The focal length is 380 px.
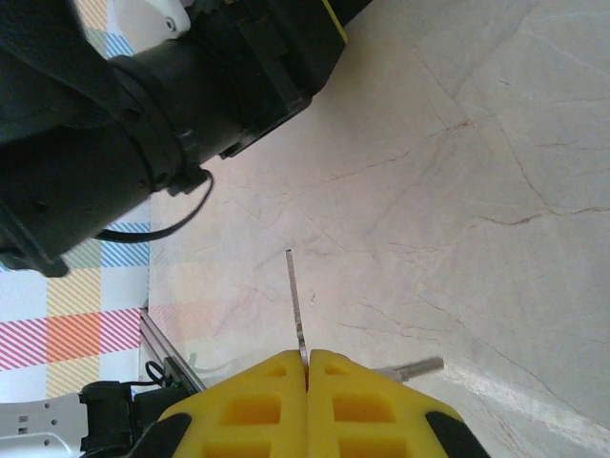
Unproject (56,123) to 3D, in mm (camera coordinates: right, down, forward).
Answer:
(-73, -32, 111)

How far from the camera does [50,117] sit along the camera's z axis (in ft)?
0.353

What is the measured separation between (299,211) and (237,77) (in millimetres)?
136

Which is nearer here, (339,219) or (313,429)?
(313,429)

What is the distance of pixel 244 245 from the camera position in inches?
14.70

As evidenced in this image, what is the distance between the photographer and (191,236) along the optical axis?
0.507 metres

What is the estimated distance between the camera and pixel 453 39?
0.184 meters

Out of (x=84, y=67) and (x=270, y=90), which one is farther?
(x=270, y=90)

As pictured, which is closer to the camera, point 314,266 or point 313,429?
point 313,429

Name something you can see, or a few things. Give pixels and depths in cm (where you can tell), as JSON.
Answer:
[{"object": "thin silvery metal key", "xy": [294, 296]}, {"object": "marbled beige counter", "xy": [496, 143], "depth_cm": 16.6}]

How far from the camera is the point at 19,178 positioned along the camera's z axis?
0.121 m

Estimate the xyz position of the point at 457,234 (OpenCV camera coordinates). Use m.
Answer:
(0.077, 0.002, 0.182)

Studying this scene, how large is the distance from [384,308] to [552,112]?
12.9 cm

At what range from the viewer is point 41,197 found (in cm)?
12.5

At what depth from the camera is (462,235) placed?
180 mm

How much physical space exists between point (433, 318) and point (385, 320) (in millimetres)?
33

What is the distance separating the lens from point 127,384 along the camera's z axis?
1.595ft

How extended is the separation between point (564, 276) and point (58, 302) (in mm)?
777
